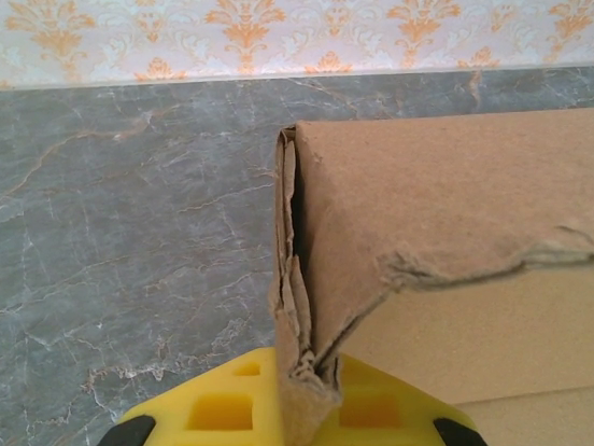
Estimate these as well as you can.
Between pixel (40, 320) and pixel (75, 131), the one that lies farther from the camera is pixel (75, 131).
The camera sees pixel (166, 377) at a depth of 21 cm.
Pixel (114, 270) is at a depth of 24 cm.
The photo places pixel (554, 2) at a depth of 35 cm.
